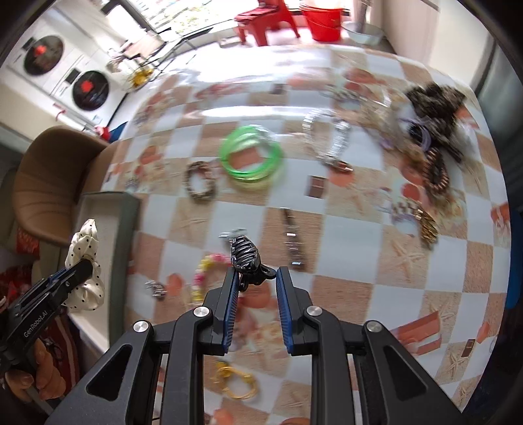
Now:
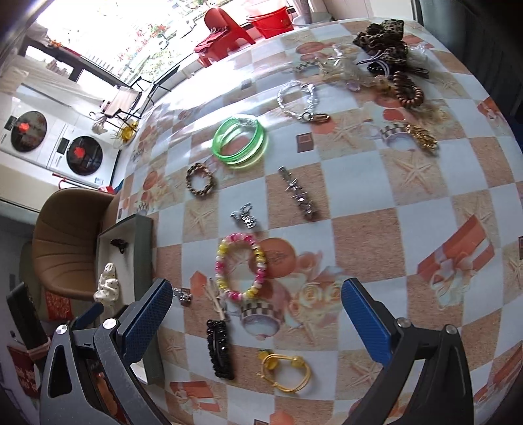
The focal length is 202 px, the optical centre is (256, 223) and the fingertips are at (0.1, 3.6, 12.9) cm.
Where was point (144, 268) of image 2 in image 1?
[123, 249]
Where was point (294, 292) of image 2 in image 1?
[261, 324]
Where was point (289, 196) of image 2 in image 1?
[283, 240]
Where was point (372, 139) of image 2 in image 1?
[381, 210]
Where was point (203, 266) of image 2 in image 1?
[182, 270]
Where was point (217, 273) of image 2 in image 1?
[195, 285]
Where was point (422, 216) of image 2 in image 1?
[392, 299]
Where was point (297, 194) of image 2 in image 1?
[291, 241]
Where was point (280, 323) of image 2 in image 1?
[242, 344]
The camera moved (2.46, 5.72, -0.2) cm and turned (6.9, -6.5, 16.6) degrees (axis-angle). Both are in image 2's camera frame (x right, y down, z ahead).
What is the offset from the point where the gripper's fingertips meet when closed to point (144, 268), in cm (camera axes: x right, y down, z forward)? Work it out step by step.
Same point in image 1: (123, 249)
Lens distortion: too large to triangulate
Estimated depth ≈ 28.4 cm
Right of the camera ≈ -18.1 cm
Down from the camera ≈ 7.3 cm
Offset = (right, down, depth) − fingertips = (-18.1, 7.3, 28.4) − (0.1, 3.6, 12.9) = (-18.2, 3.7, 15.5) cm
Between the fingers? no
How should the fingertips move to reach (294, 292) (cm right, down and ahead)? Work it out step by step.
Same point in image 1: (261, 324)
Lens distortion: too large to triangulate
Estimated depth ≈ 18.5 cm
Right of the camera ≈ 3.7 cm
Down from the camera ≈ 6.7 cm
Offset = (right, down, depth) − fingertips = (3.7, 6.7, 18.5) − (0.1, 3.6, 12.9) = (3.6, 3.1, 5.6) cm
Between the fingers? no
